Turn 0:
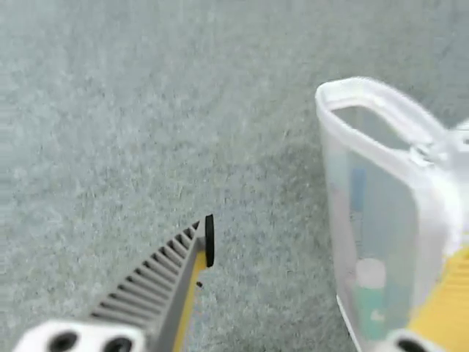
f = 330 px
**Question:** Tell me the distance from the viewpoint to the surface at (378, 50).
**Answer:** 39.7 cm

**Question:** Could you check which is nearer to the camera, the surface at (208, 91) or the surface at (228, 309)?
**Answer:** the surface at (228, 309)

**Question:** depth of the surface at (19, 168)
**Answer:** 33.8 cm

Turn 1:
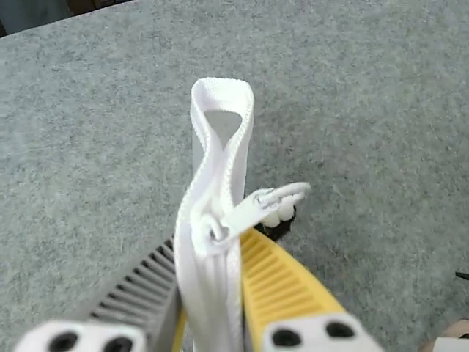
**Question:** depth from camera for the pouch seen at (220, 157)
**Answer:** 12.2 cm

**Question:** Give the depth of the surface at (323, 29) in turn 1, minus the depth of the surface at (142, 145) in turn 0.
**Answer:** 6.7 cm

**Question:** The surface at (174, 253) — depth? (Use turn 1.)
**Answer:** 10.2 cm

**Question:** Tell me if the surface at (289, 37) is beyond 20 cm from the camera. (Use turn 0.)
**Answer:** yes

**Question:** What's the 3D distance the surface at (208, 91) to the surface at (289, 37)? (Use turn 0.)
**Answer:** 12.0 cm

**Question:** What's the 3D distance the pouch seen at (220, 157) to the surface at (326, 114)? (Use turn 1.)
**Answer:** 28.3 cm

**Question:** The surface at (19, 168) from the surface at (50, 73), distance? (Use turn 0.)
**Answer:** 11.0 cm

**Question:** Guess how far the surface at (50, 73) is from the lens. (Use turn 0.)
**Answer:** 36.8 cm

